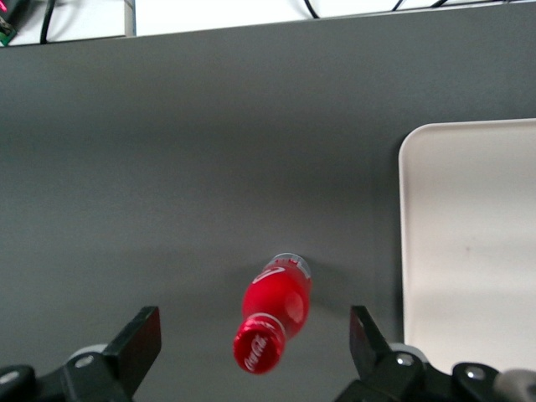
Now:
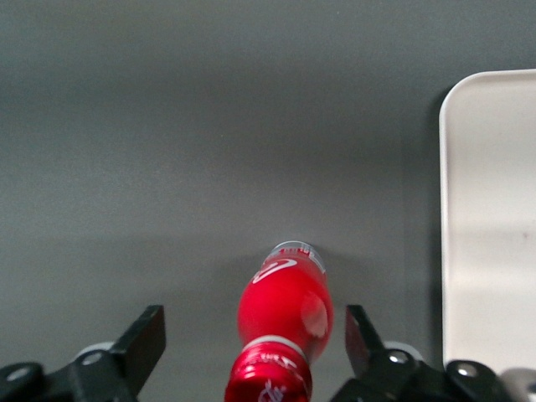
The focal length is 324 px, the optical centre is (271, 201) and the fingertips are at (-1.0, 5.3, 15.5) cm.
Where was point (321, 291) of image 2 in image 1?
[301, 290]
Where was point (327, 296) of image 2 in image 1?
[306, 294]
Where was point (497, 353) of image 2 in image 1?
[447, 342]
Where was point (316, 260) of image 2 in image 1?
[303, 268]
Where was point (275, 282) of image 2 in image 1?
[268, 283]
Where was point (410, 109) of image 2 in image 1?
[377, 150]
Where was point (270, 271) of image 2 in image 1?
[265, 275]
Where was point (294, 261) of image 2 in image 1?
[283, 268]
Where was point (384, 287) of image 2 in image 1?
[358, 290]
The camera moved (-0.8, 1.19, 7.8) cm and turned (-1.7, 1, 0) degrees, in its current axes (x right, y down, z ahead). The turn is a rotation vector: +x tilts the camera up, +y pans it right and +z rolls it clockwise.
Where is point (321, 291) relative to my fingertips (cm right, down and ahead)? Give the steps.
Match in image 1: (301, 290)
Lens distortion: small
Corrected for the turn = (301, 290) rotated by (1.7, -1, 0) degrees = (295, 280)
Parallax in x = 295 − 321 = -26 px
Pixels from centre = 295 − 271 = 24 px
Depth = (focal length × move right − pixels from centre × move ahead) / parallax = (324 × (-0.8) − 24 × 7.8) / (-26) = (-259.2 − 187.2) / (-26) = -446.4 / (-26) = 17.2 cm
Right of the camera = (x − centre x) × depth / focal length = (321 − 271) × 17.2 / 324 = 2.7 cm
Down from the camera = (y − centre y) × depth / focal length = (291 − 201) × 17.2 / 324 = 4.8 cm
Offset = (right, down, depth) − fingertips = (2.7, 4.8, 17.2) − (-1.0, 5.3, 15.5) = (3.7, -0.5, 1.7) cm
If I closed now, would that point be between the fingertips? no
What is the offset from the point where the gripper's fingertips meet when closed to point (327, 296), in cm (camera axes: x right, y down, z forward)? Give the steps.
Match in image 1: (306, 294)
Lens distortion: small
Corrected for the turn = (306, 294) rotated by (1.7, -1, 0) degrees = (300, 284)
Parallax in x = 300 − 327 = -27 px
Pixels from centre = 300 − 271 = 29 px
Depth = (focal length × move right − pixels from centre × move ahead) / parallax = (324 × (-0.8) − 29 × 7.8) / (-27) = (-259.2 − 226.2) / (-27) = -485.4 / (-27) = 18.0 cm
Right of the camera = (x − centre x) × depth / focal length = (327 − 271) × 18.0 / 324 = 3.1 cm
Down from the camera = (y − centre y) × depth / focal length = (296 − 201) × 18.0 / 324 = 5.3 cm
Offset = (right, down, depth) − fingertips = (3.1, 5.3, 18.0) − (-1.0, 5.3, 15.5) = (4.1, 0.0, 2.5) cm
If I closed now, would that point be between the fingertips? no
